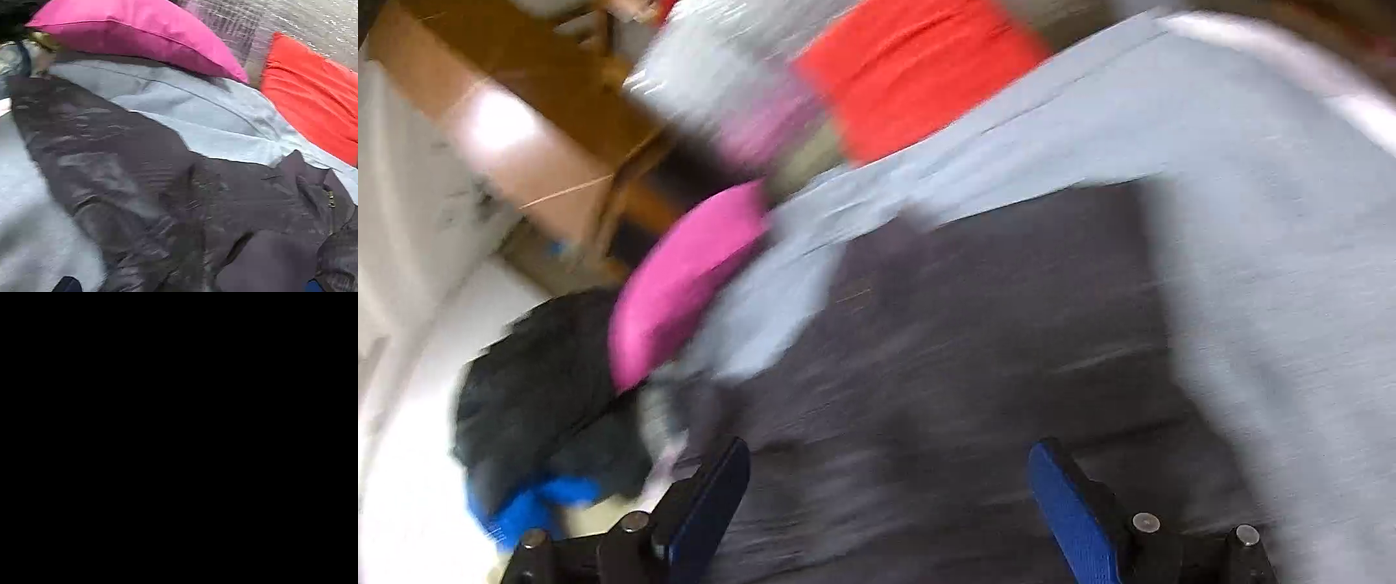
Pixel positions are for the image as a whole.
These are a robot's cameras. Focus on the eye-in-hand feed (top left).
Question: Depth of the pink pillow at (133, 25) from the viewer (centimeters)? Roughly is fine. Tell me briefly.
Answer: Maybe 40 centimeters.

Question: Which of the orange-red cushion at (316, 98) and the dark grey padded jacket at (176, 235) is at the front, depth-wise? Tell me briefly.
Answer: The closer one is the dark grey padded jacket.

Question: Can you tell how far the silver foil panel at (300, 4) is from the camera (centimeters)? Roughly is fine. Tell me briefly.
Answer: The camera is 75 centimeters from the silver foil panel at (300, 4).

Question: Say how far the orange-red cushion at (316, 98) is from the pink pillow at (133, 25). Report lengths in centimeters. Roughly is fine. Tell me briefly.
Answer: About 60 centimeters, straight-line.

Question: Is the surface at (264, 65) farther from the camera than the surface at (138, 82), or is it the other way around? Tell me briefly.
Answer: The more distant is the surface at (264, 65).

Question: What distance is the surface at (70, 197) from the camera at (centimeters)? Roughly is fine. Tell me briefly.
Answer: That's 18 centimeters.

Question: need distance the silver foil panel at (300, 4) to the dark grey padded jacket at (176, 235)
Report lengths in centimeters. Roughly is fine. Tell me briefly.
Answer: Somewhere around 91 centimeters.

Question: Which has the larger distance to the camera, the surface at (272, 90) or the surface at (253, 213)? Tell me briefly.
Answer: That would be the surface at (272, 90).

